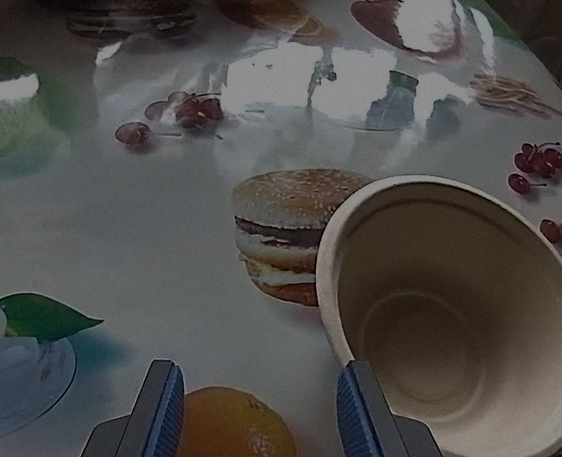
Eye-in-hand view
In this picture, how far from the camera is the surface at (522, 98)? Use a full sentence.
From where the picture was taken, the surface at (522, 98) is about 15 inches away.
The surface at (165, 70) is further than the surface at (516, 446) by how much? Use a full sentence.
From the camera, the surface at (165, 70) is more distant than the surface at (516, 446) by 6 inches.
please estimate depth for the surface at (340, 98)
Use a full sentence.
The surface at (340, 98) has a depth from the camera of 13 inches.
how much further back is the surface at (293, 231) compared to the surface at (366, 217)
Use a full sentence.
Measured from the camera, the surface at (293, 231) sits behind the surface at (366, 217) by 2 inches.
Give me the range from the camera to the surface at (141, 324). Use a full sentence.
The camera is separated from the surface at (141, 324) by 8 inches.
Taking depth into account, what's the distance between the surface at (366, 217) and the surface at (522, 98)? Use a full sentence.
The direct distance between the surface at (366, 217) and the surface at (522, 98) works out to 10 inches.
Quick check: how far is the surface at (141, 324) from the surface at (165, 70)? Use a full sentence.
The 3D distance between the surface at (141, 324) and the surface at (165, 70) comes to 7 inches.
